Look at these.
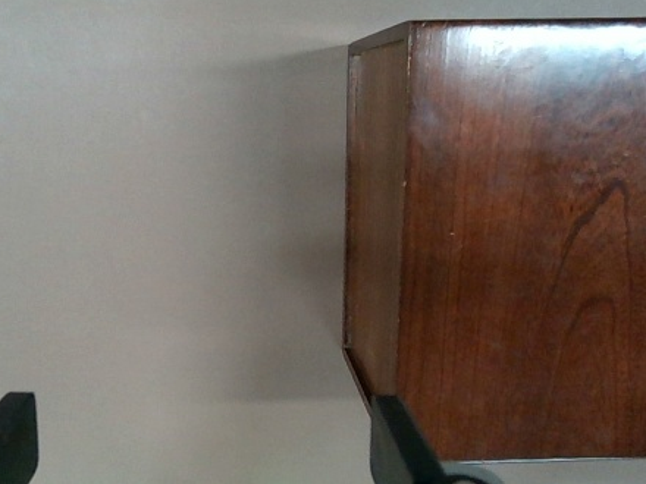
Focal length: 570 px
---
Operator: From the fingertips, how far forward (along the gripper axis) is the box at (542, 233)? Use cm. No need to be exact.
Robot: 26
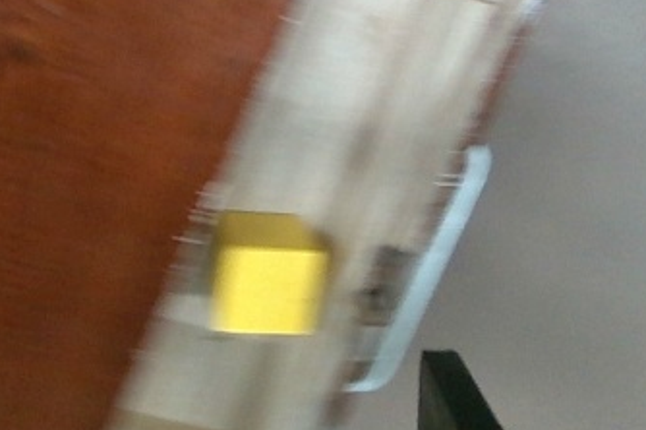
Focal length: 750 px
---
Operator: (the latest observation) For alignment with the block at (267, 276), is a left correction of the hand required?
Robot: No.
